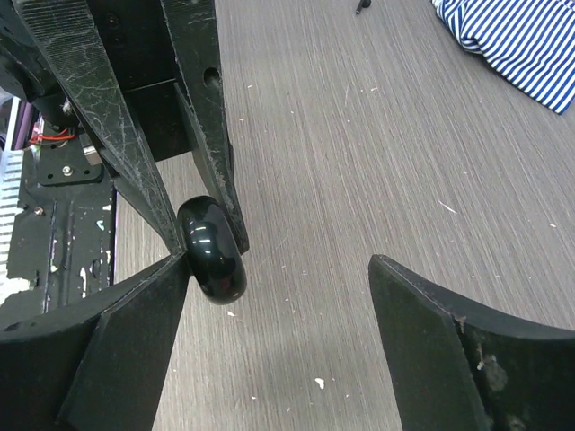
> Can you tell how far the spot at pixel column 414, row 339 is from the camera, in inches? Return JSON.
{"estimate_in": 3.9}
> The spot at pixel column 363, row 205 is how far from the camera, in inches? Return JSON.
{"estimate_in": 15.8}
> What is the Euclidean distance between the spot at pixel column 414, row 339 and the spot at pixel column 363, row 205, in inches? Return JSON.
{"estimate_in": 12.3}
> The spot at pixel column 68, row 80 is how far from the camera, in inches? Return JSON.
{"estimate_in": 5.2}
